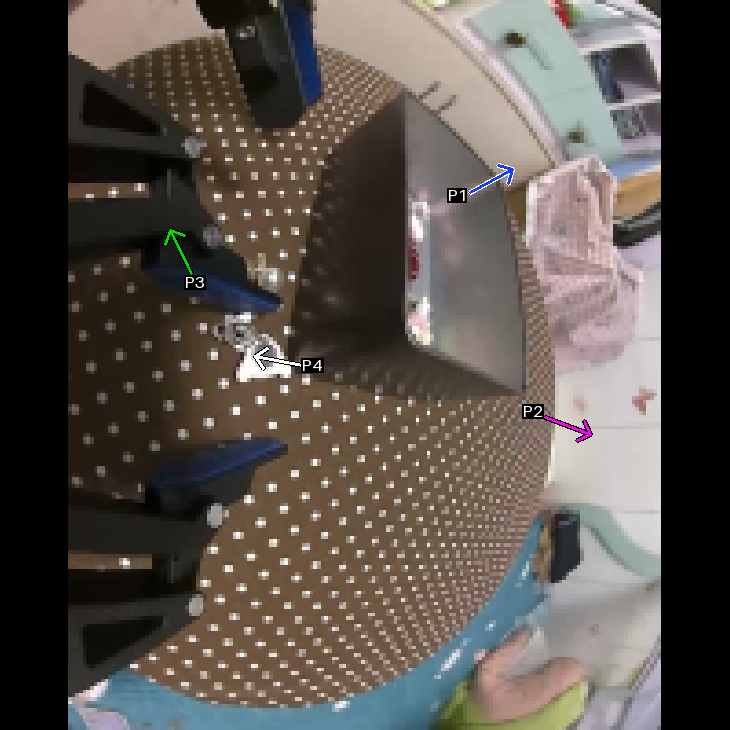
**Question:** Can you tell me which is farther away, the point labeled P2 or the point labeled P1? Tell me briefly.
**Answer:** The point labeled P2, I'd say.

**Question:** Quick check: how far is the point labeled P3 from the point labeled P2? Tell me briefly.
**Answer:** Looks like 1.701 m.

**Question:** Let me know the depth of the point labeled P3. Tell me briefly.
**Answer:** That's 0.059 m.

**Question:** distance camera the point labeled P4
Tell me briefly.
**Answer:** The depth is 0.120 m.

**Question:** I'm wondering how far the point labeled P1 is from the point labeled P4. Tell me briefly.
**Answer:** About 1.134 m apart.

